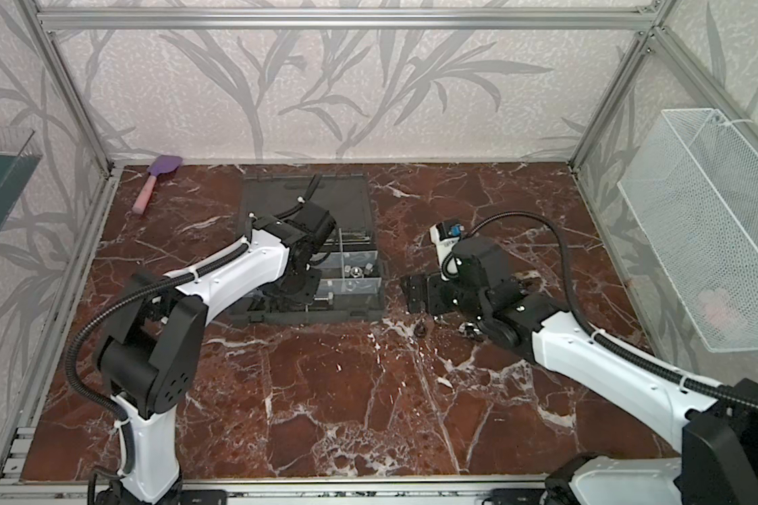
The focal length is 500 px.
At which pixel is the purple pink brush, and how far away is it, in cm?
(165, 162), 125.5 cm
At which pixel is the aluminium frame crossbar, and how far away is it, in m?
(561, 19), 0.964 m
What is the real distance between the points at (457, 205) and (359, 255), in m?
0.296
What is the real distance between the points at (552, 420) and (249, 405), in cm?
52.3
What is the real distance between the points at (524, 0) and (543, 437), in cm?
80.4
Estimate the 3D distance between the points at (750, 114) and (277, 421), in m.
0.917
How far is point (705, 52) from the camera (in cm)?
87.9
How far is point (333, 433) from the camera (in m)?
0.835
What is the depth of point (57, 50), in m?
1.013
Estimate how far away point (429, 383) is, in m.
0.893
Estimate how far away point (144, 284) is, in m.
0.516
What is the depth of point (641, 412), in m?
0.494
